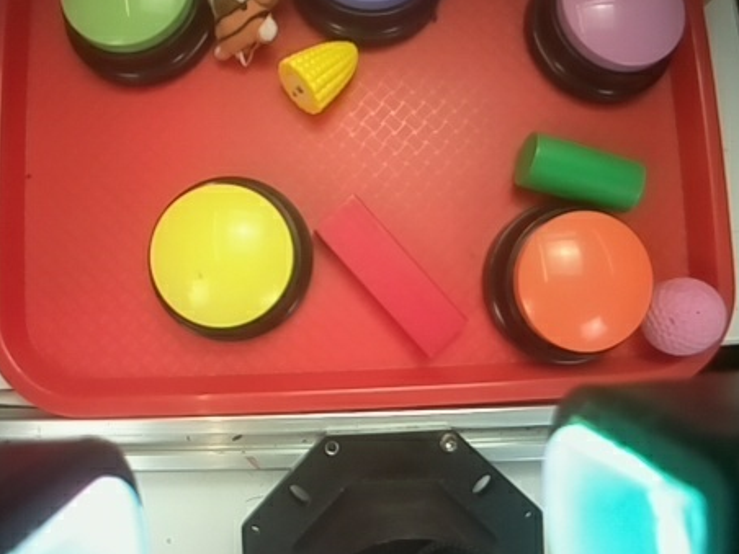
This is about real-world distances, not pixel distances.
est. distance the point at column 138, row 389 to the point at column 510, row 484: 20.0cm
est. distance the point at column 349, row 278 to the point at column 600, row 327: 13.2cm
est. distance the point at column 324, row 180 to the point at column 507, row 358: 14.1cm
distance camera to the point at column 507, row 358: 29.9cm
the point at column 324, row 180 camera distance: 30.0cm
